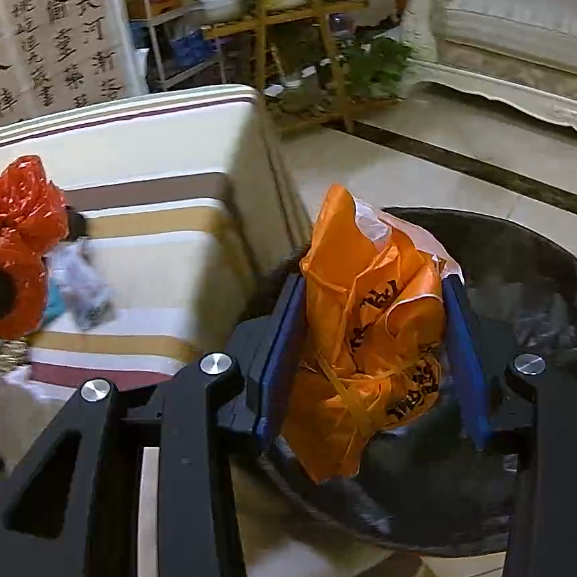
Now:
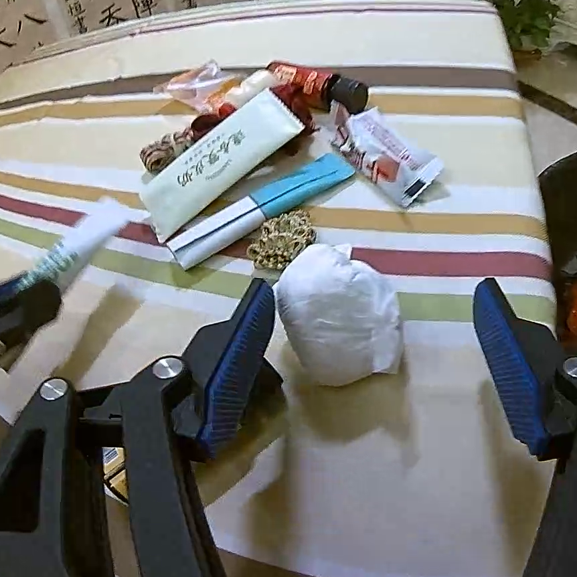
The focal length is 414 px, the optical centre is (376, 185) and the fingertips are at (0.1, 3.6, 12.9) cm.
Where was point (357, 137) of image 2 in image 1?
[56, 271]
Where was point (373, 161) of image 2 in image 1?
[64, 292]
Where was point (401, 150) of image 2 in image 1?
[84, 281]
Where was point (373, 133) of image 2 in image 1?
[66, 268]
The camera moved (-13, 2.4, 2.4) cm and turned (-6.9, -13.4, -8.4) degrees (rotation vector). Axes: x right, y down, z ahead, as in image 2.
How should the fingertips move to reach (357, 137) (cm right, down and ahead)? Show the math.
In image 1: (56, 271)
Lens distortion: too large to triangulate
Depth ≈ 20.2 cm
Right of the camera = (x − centre x) × depth / focal length = (357 − 376) × 20.2 / 414 = -0.9 cm
Down from the camera = (y − centre y) × depth / focal length = (137 − 185) × 20.2 / 414 = -2.3 cm
Offset = (right, down, depth) − fingertips = (-0.9, -2.3, 20.2) − (0.1, 3.6, 12.9) = (-1.0, -5.9, 7.3) cm
Would the fingertips close on that exact spot? no
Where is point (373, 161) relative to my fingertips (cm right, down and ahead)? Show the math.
In image 1: (64, 292)
Lens distortion: too large to triangulate
Depth ≈ 19.1 cm
Right of the camera = (x − centre x) × depth / focal length = (373 − 376) × 19.1 / 414 = -0.1 cm
Down from the camera = (y − centre y) × depth / focal length = (161 − 185) × 19.1 / 414 = -1.1 cm
Offset = (right, down, depth) − fingertips = (-0.1, -1.1, 19.1) − (0.1, 3.6, 12.9) = (-0.2, -4.7, 6.2) cm
Would the fingertips close on that exact spot? no
